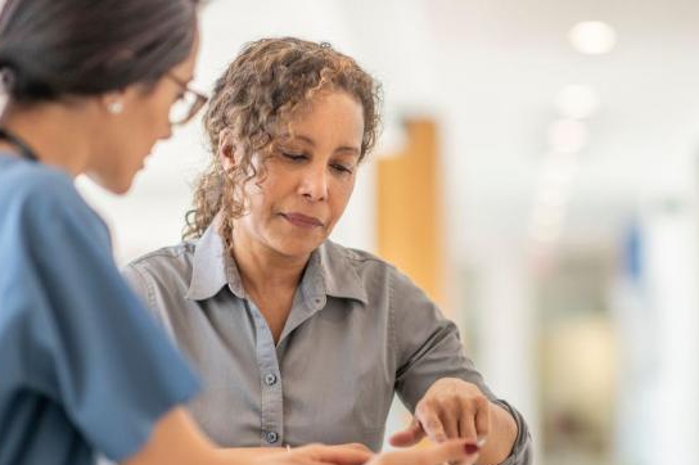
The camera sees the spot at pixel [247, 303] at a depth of 1.85 m.
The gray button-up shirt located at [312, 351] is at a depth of 1.84 m.
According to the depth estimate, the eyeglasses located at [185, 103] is 1.57 m from the camera.
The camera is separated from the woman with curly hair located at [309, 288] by 1.87 m.
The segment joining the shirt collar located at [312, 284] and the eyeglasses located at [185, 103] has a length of 0.37 m.
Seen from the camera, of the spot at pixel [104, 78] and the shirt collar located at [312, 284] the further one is the shirt collar located at [312, 284].
